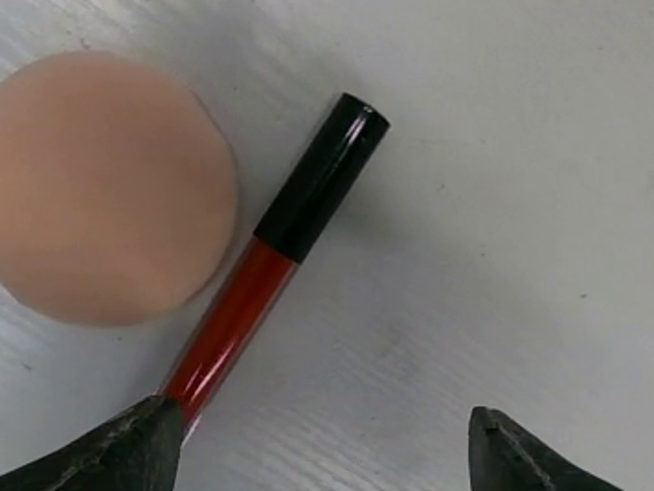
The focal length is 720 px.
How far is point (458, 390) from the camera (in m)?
0.202
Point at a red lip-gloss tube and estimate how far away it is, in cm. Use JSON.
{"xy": [294, 221], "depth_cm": 16.6}
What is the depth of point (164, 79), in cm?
15.6
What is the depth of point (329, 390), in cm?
19.3
